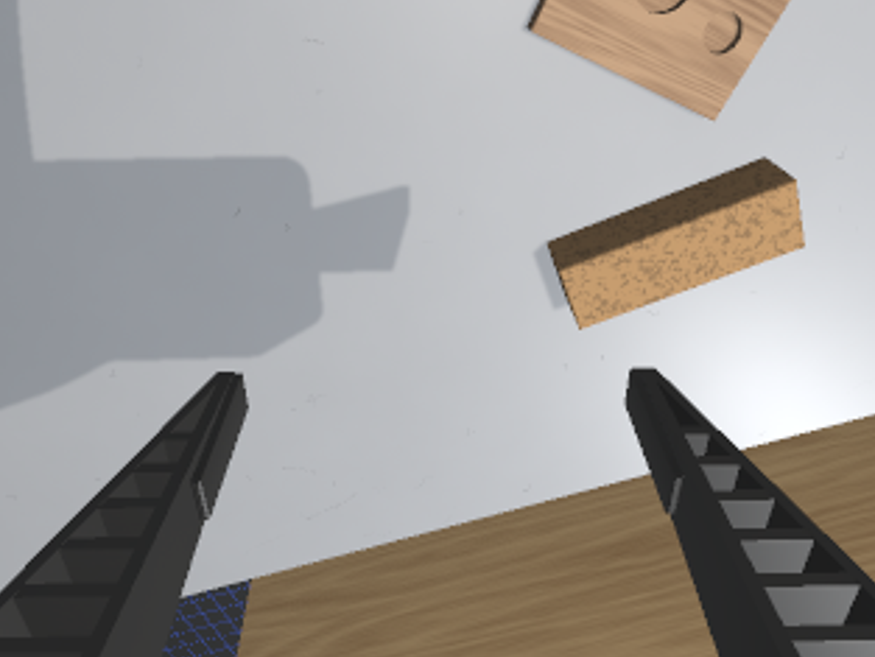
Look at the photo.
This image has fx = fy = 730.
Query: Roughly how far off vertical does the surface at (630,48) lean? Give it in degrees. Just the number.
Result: 90
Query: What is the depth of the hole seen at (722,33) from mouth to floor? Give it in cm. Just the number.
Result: 0.5
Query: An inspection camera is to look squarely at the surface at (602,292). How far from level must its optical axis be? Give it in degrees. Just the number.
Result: 90
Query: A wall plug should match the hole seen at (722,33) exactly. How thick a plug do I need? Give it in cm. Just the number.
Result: 1.5
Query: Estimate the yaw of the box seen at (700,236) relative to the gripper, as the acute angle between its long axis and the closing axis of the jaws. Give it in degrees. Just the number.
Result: 22
